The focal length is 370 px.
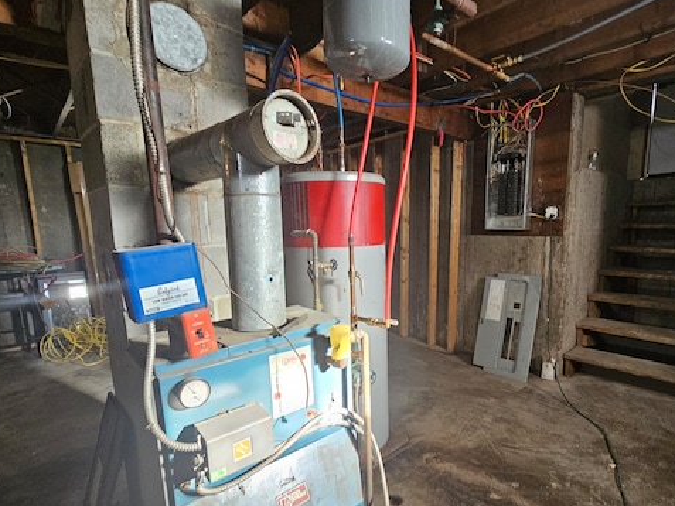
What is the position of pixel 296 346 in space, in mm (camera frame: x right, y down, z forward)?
(-102, 255, 974)

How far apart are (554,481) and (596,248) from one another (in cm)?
217

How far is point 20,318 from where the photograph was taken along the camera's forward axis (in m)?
3.90

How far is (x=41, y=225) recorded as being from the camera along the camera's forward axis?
16.3ft

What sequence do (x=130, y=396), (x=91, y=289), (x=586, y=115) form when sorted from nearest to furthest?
(x=130, y=396) → (x=586, y=115) → (x=91, y=289)

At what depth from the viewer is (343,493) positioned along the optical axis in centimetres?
93

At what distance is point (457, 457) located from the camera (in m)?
1.83

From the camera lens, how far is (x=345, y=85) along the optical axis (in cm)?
241

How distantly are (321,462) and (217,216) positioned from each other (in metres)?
1.01

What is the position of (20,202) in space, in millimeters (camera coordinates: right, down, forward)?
(-3677, -549, 4854)

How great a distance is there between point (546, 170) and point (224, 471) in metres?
2.88

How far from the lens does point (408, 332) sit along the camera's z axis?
3.86 m

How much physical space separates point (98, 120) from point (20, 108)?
13.8ft

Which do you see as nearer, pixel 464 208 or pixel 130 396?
pixel 130 396

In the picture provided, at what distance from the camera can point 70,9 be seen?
1558 millimetres

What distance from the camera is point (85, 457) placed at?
6.88 ft

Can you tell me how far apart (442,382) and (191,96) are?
8.09ft

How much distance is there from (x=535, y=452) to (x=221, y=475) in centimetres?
179

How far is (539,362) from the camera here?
9.03 ft

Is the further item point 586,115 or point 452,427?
point 586,115

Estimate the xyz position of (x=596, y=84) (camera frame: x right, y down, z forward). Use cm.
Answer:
(179, -115, 244)

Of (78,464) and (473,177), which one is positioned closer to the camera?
(78,464)

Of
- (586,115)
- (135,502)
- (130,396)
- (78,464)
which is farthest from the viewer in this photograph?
(586,115)
